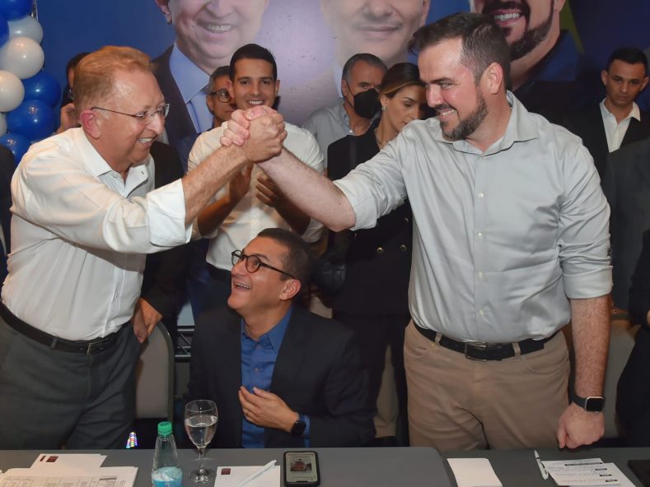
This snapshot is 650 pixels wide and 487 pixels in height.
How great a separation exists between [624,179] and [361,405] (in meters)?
2.13

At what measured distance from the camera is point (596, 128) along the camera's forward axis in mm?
4651

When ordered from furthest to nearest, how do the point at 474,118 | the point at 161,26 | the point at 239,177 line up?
the point at 161,26, the point at 239,177, the point at 474,118

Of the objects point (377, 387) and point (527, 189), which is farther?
point (377, 387)

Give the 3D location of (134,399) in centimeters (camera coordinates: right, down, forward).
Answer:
(-72, 59, 247)

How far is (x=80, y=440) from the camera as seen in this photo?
2322 mm

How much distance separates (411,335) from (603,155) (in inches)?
111

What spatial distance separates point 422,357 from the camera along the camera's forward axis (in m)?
2.33

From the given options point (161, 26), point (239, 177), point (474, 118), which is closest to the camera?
point (474, 118)

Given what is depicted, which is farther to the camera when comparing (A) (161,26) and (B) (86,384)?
(A) (161,26)

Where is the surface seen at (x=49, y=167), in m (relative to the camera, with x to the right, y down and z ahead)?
(-0.81, -0.22, 1.93)

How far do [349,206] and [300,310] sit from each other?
58 cm

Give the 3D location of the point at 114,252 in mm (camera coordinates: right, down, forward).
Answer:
(-713, 32, 2217)

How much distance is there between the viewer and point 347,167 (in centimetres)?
327

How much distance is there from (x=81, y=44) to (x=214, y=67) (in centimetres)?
97

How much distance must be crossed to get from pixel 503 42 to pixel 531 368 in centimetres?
107

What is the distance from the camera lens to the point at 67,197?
1866 millimetres

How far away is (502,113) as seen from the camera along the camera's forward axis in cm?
215

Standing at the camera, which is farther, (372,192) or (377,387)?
(377,387)

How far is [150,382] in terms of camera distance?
2714mm

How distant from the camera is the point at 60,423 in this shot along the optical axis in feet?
7.26

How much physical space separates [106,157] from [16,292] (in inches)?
21.3

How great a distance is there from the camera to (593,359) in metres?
2.16
